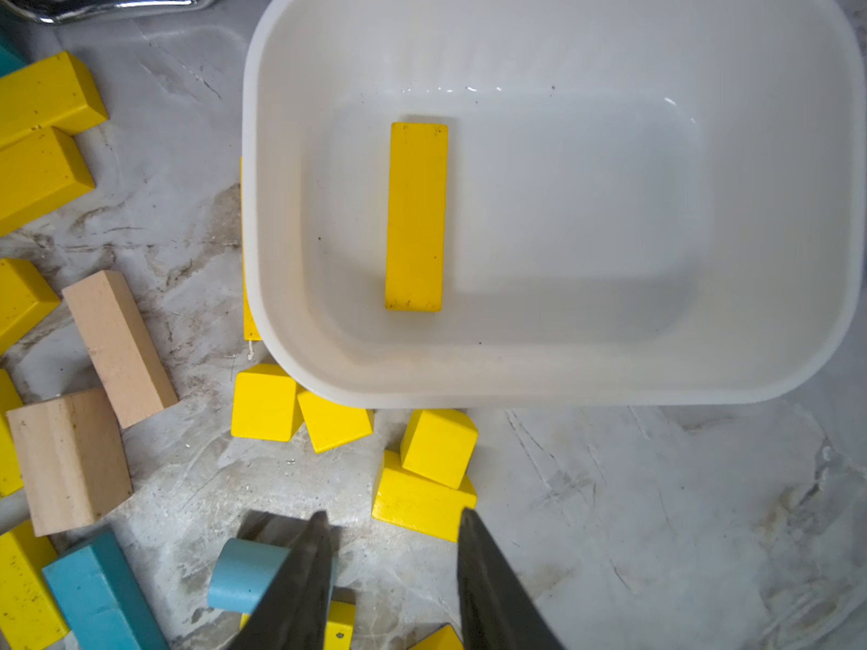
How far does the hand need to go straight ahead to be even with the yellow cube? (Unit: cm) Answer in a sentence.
Along where the gripper points, the separation between its tips and the yellow cube is 7.1 centimeters.
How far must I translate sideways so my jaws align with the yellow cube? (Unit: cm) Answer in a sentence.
Measured left/right from the fingertips, the yellow cube sits 2.1 centimeters to the right.
